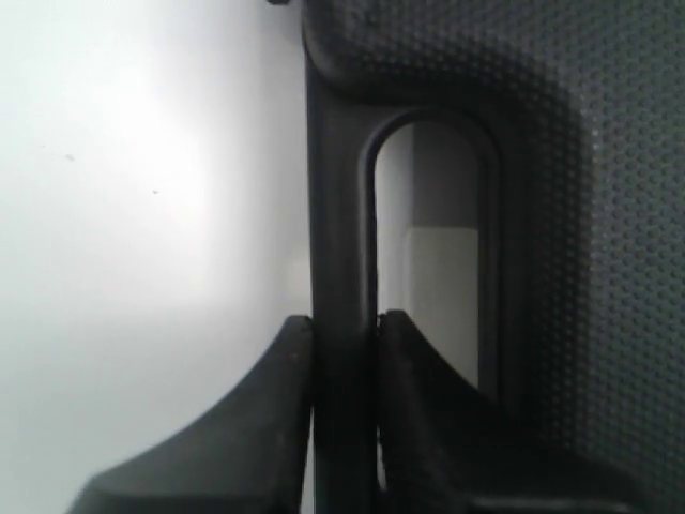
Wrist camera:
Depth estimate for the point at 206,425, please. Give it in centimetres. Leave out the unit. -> 7.2
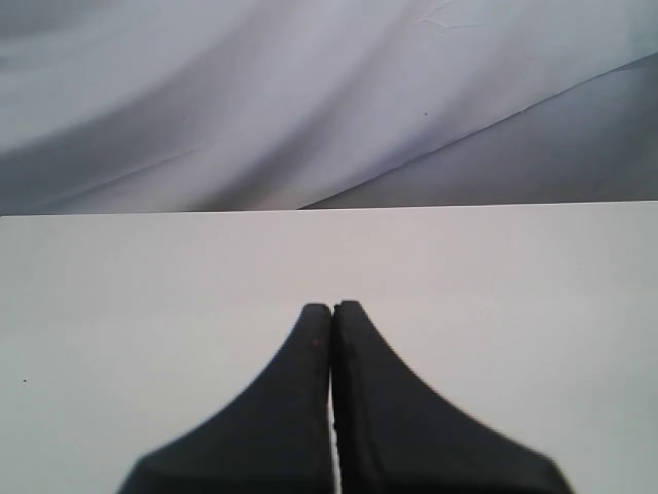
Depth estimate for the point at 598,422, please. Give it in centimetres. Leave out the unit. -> 36.0
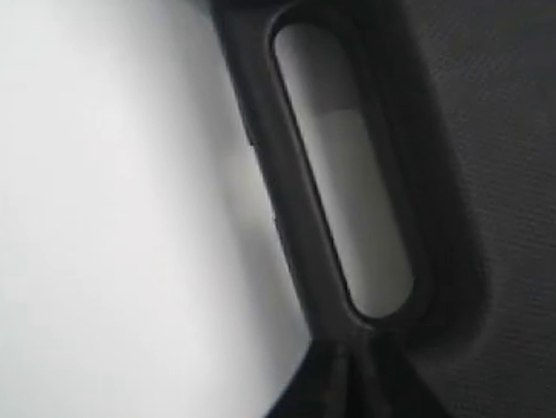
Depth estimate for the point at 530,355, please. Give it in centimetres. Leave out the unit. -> 19.4
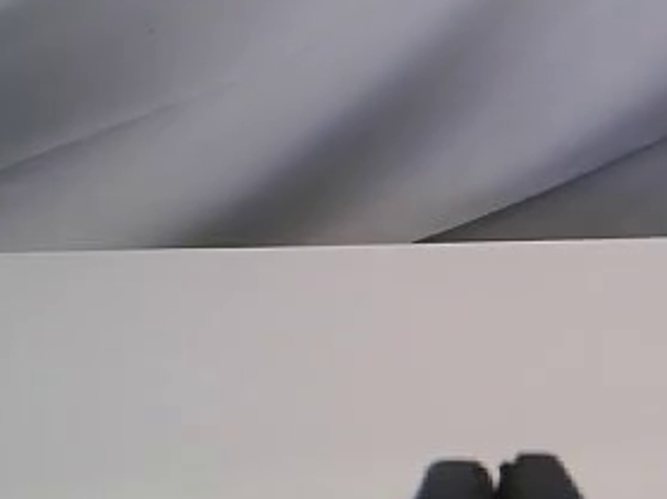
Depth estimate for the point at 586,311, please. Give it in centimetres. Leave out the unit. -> 60.9
